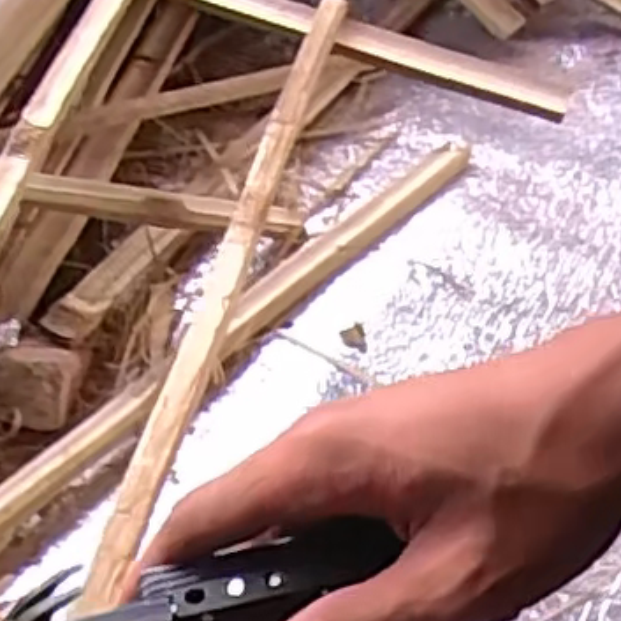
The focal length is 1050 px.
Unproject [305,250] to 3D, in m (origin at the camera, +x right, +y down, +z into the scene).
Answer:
(-0.003, -0.038, 0.679)

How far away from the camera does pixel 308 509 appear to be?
0.27 meters

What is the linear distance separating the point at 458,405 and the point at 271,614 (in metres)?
0.08

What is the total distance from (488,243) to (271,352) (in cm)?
15.9

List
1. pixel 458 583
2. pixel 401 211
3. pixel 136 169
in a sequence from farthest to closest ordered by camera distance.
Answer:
pixel 136 169, pixel 401 211, pixel 458 583

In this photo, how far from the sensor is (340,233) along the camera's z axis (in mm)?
680

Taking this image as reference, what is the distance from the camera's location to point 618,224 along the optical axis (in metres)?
0.68

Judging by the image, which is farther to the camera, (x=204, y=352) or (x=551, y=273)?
(x=551, y=273)

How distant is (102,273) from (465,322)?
0.23m

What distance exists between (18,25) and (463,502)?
559mm

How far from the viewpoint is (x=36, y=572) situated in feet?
1.84

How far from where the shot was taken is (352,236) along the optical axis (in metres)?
0.68

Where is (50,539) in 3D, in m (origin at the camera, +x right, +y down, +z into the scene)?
(-0.146, 0.128, 0.581)

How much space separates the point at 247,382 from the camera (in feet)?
2.05

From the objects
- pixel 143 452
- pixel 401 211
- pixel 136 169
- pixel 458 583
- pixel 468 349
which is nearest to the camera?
pixel 458 583

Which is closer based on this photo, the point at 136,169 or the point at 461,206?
the point at 461,206

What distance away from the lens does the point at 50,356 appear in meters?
0.64

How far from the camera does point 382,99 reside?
780mm

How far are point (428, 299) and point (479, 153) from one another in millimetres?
134

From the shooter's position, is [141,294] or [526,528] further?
[141,294]

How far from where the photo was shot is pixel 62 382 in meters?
0.62

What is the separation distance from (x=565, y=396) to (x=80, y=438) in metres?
0.38

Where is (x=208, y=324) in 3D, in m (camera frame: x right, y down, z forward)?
(-0.046, 0.006, 0.471)
